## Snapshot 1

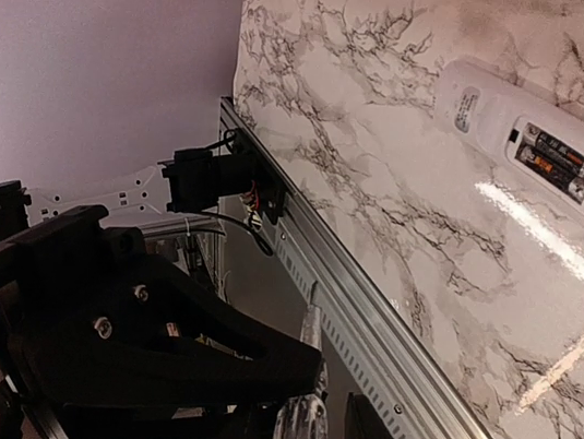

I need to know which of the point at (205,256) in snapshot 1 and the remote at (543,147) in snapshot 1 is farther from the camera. point at (205,256) in snapshot 1
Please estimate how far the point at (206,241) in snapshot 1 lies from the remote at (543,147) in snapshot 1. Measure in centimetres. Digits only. 98.0
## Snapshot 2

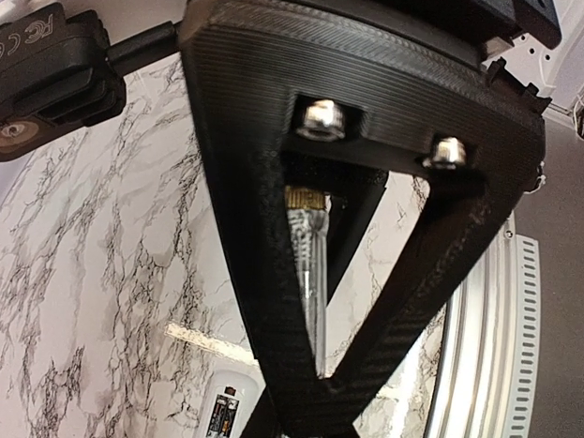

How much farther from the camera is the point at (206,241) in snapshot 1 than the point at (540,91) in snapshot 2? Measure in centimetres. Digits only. 81.9
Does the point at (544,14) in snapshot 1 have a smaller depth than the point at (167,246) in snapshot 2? yes
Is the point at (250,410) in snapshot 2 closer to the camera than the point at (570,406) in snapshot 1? no
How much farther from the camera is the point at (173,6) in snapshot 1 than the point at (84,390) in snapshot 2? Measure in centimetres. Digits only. 28.4
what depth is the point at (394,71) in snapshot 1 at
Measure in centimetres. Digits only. 27.2
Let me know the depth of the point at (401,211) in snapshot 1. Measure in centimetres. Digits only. 29.7
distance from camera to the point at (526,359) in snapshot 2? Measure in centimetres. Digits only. 26.3
